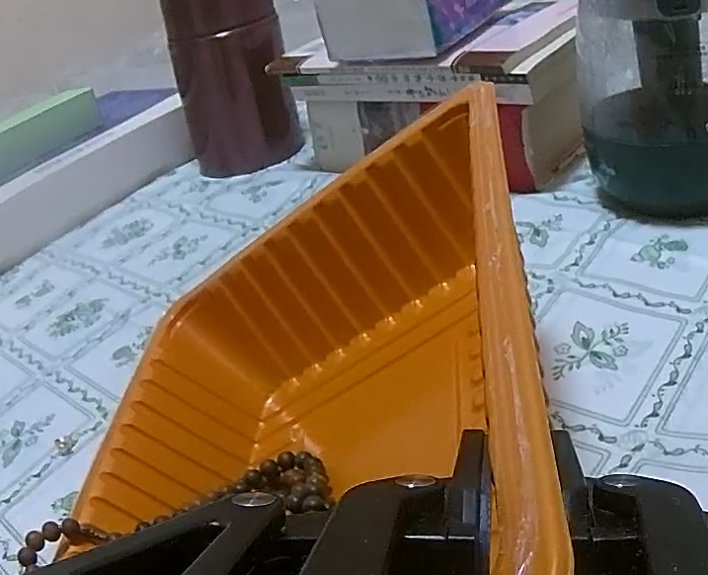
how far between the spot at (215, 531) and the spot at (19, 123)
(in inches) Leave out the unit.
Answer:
29.2
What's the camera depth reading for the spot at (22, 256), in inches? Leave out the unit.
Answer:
25.6
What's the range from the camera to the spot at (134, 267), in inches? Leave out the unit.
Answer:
22.3
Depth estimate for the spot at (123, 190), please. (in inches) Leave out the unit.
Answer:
28.2
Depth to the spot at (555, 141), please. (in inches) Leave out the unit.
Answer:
20.2
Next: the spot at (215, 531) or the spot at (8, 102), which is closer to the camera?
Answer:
spot at (215, 531)
